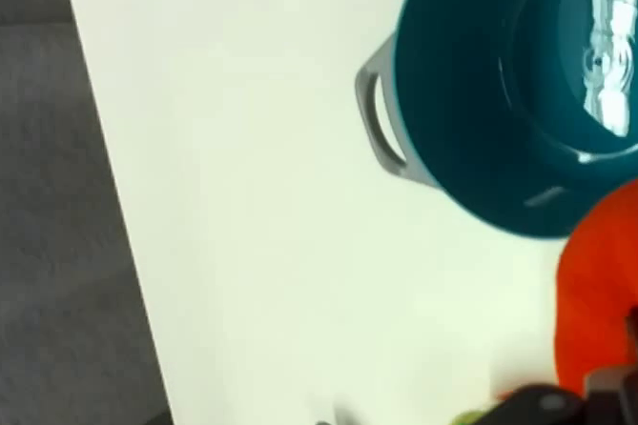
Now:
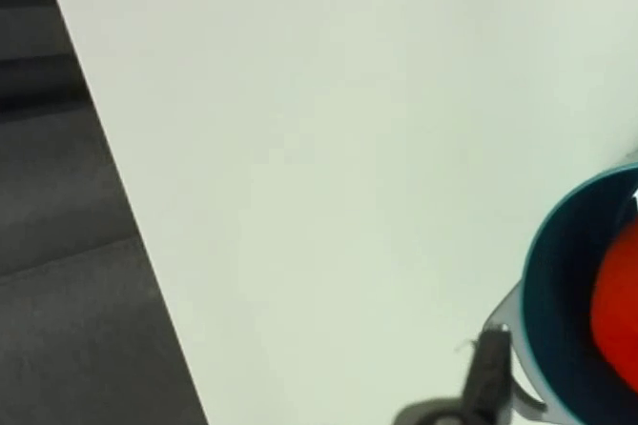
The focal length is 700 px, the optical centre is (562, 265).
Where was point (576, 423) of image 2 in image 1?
[431, 181]
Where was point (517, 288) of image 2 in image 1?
[390, 37]
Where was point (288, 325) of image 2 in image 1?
[198, 92]
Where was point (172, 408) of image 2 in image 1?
[100, 208]
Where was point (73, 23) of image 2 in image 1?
out of view
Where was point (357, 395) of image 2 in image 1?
[257, 173]
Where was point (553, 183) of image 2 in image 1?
out of view
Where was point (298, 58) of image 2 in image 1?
out of view
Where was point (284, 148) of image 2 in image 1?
out of view
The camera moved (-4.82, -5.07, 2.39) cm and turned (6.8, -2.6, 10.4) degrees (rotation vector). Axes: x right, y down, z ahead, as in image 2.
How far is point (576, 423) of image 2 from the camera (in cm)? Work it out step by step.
Same point in image 1: (431, 181)
Lens distortion: small
Corrected for the turn = (431, 181) rotated by (-6.8, 2.6, -10.4) degrees = (459, 286)
Disparity in y = 286 - 423 = -137 px
Pixels from centre = 286 - 265 = 21 px
Depth = (focal length * move down - pixels from centre * move ahead) / disparity = (700 * (-5.07) - 21 * 2.39) / (-137) = (-3549 - 50.19) / (-137) = -3599.19 / (-137) = 26.3 cm
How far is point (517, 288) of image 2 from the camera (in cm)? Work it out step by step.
Same point in image 1: (390, 37)
Lens distortion: small
Corrected for the turn = (390, 37) rotated by (-6.8, 2.6, -10.4) degrees = (398, 158)
Disparity in y = 158 - 288 = -130 px
Pixels from centre = 158 - 265 = -107 px
Depth = (focal length * move down - pixels from centre * move ahead) / disparity = (700 * (-5.07) - (-107) * 2.39) / (-130) = (-3549 - (-255.73)) / (-130) = -3293.27 / (-130) = 25.3 cm
